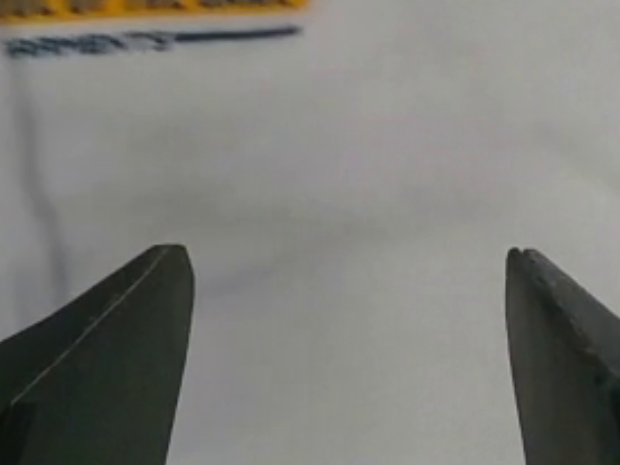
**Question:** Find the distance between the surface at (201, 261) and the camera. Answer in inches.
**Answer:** 8.5

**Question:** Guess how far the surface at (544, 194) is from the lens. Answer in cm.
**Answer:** 23.8

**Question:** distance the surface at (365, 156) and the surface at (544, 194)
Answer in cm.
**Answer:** 5.4

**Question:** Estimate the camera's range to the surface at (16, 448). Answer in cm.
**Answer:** 8.4

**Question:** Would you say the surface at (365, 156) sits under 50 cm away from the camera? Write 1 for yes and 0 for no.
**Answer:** 1

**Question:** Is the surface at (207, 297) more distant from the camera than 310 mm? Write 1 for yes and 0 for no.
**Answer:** 0

